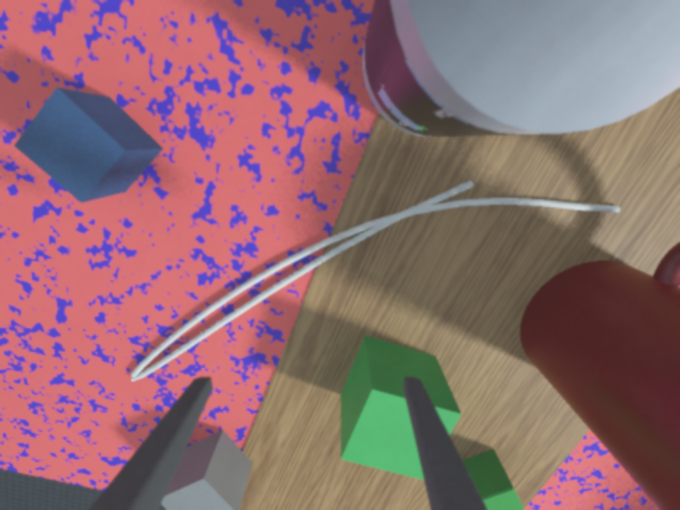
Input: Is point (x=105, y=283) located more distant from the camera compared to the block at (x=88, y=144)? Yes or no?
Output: Yes.
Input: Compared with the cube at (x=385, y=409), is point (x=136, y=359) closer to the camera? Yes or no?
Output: No.
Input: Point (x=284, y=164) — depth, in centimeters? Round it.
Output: About 17 cm.
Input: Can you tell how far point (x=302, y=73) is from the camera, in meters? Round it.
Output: About 0.16 m.
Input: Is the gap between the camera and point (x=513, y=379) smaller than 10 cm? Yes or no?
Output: No.
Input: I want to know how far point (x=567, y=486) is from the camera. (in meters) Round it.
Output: About 0.25 m.
